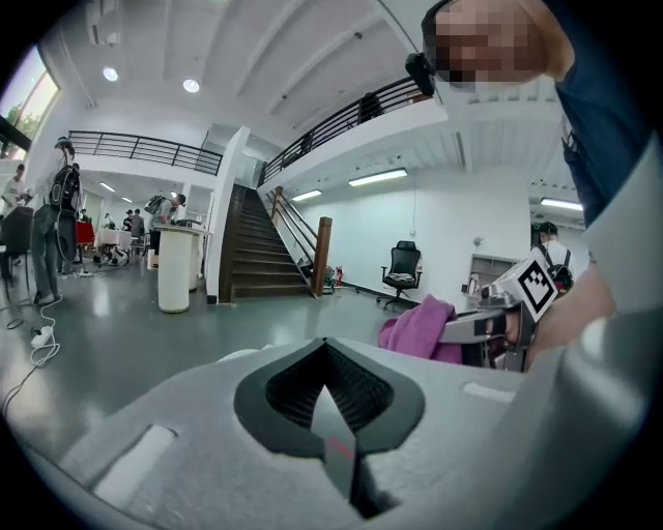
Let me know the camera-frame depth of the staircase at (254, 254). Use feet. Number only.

8.1

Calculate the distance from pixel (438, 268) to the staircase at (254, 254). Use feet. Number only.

10.1

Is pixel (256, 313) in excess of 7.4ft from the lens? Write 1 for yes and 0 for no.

0

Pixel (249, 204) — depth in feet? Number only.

12.9

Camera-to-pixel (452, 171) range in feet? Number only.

6.8

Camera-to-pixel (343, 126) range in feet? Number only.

8.1

